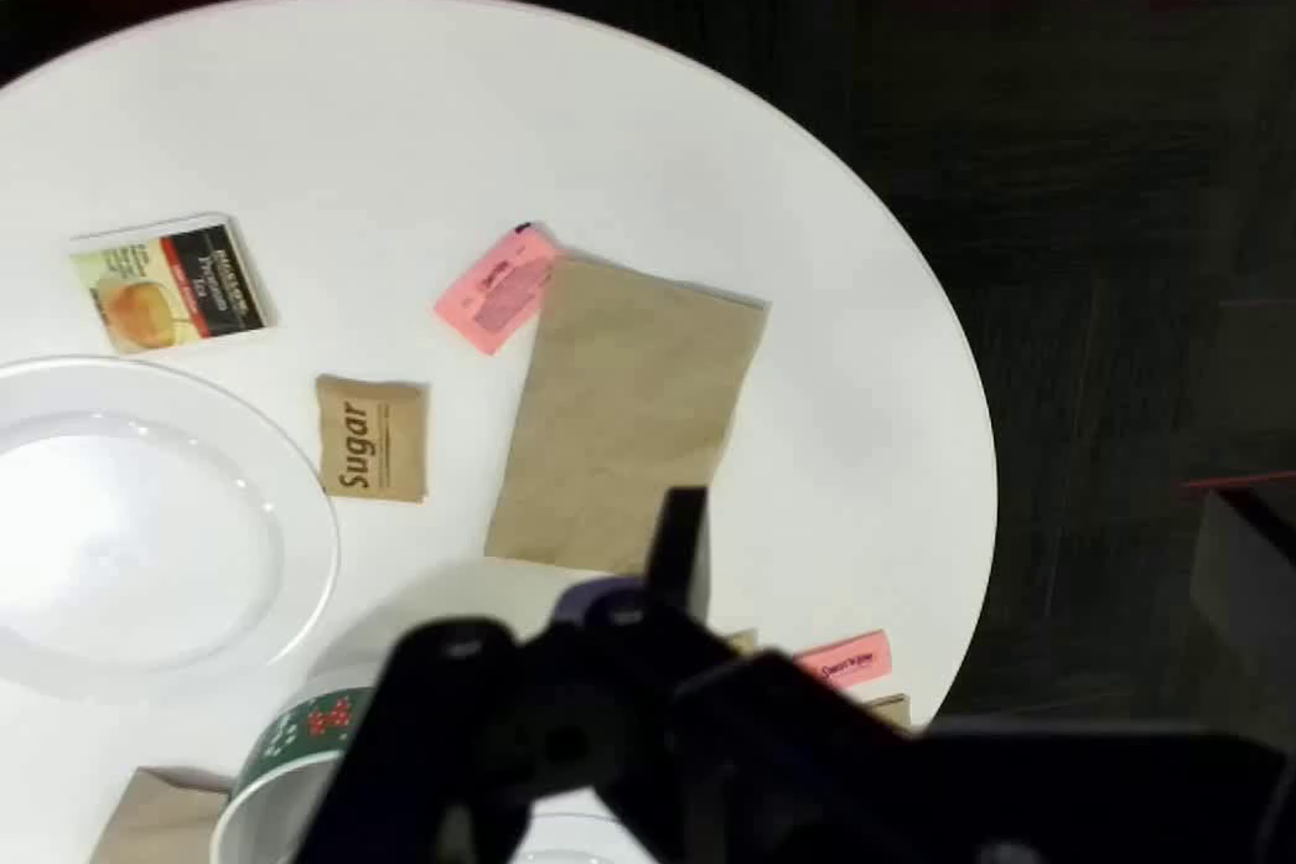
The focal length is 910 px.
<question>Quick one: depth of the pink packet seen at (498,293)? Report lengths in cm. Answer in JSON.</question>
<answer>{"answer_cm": 42.6}</answer>
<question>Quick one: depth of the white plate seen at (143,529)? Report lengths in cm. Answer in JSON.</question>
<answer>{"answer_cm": 43.1}</answer>
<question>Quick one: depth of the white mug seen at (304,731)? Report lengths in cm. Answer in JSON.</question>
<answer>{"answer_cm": 41.8}</answer>
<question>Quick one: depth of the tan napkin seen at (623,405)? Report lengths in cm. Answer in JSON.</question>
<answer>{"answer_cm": 46.0}</answer>
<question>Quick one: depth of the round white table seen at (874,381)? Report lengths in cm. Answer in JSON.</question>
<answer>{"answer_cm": 49.2}</answer>
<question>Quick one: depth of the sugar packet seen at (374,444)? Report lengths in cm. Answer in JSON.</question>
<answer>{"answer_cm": 44.0}</answer>
